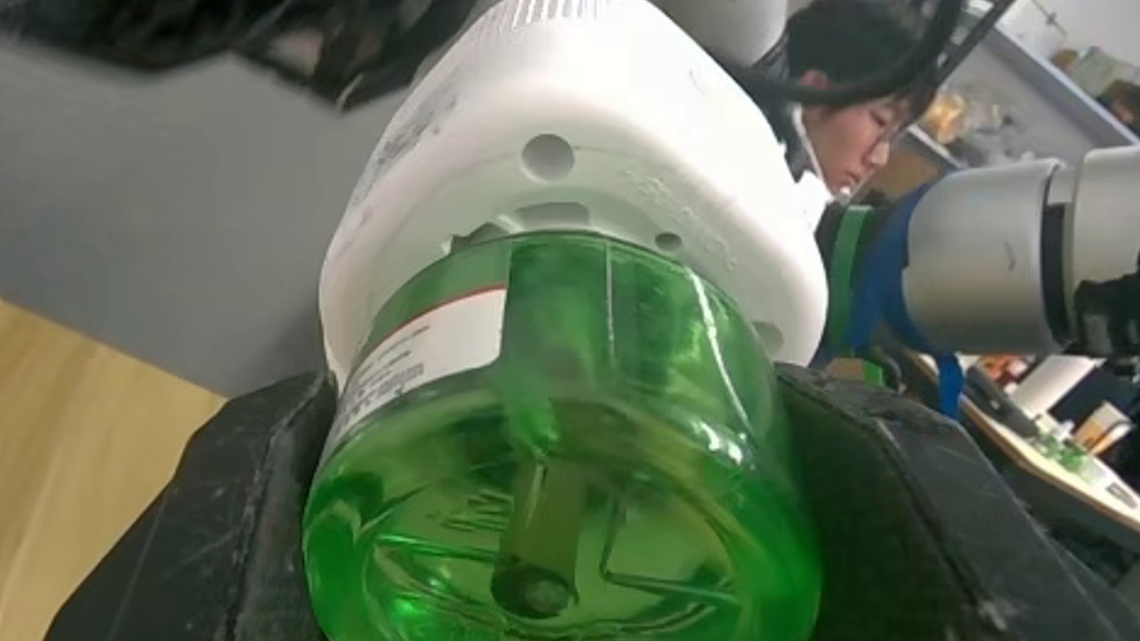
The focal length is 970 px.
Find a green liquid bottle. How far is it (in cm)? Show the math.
Pixel: (559, 539)
Opposite edges: (304, 543), (784, 447)
Size in the image = sqrt((784 - 304)^2 + (543 - 447)^2) = 490 px
Real size ≈ 4.0 cm
Depth = focal length * real size / size in the image = 970 * 4.0 / 490 = 7.9 cm
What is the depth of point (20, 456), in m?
0.416
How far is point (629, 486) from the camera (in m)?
0.074
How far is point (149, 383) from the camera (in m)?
0.502
